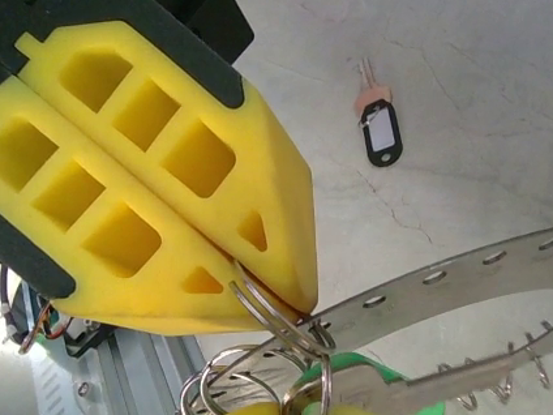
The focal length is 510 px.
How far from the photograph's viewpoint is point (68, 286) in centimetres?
8.7

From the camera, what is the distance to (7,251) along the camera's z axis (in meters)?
0.09

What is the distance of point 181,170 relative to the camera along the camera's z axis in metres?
0.09

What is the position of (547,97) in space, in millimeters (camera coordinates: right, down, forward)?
(144, -58, 269)

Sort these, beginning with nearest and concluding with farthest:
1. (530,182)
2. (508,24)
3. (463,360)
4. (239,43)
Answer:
1. (239,43)
2. (463,360)
3. (530,182)
4. (508,24)

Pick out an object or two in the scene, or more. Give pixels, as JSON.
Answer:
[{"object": "keyring", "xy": [509, 274]}, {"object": "silver key", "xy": [402, 393]}]

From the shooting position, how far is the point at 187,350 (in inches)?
13.18

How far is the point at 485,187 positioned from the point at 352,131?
10.1 centimetres

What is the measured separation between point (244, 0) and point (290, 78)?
0.13 metres

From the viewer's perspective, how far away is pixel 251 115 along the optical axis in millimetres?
89

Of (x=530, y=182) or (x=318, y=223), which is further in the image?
(x=318, y=223)

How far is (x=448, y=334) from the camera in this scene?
243 millimetres

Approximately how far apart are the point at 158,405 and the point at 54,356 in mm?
131

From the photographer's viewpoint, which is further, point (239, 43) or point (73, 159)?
point (239, 43)

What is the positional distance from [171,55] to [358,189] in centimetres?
23.3

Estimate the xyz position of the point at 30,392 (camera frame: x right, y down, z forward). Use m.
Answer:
(-0.198, 0.148, 0.408)

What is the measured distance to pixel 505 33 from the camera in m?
0.30

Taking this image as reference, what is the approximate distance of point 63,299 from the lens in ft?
0.29
